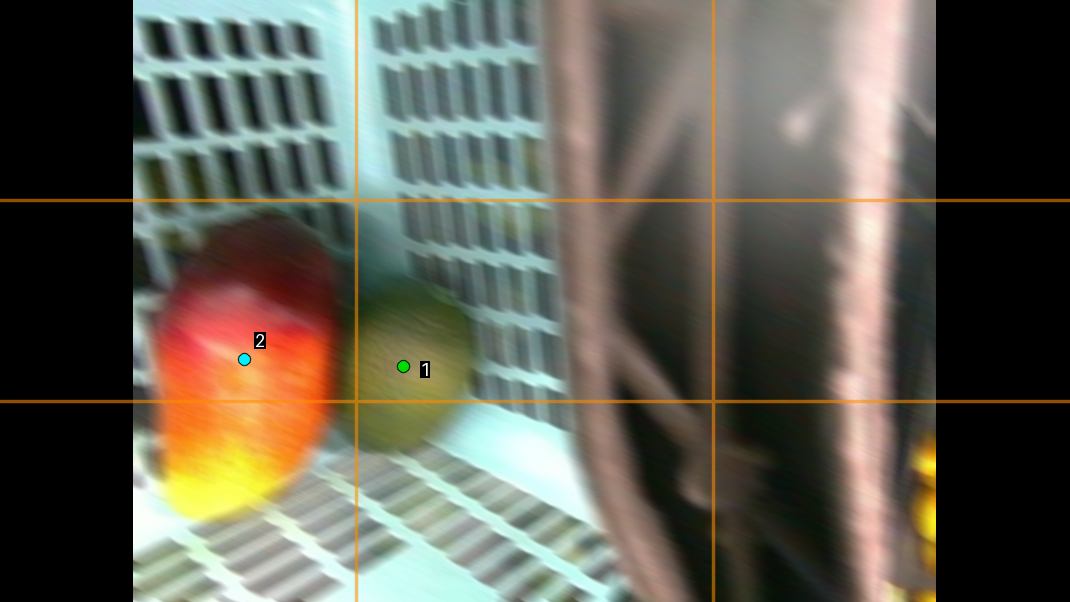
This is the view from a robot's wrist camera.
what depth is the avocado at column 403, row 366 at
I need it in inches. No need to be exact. About 11 inches
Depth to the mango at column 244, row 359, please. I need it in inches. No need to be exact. About 9 inches
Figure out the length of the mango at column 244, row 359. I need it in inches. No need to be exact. About 4 inches
